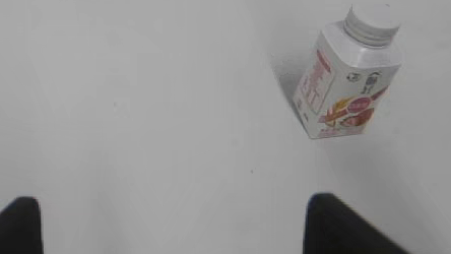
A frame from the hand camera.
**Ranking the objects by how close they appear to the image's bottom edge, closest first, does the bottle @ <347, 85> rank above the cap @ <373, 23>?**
Yes

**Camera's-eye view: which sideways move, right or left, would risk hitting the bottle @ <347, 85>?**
Right

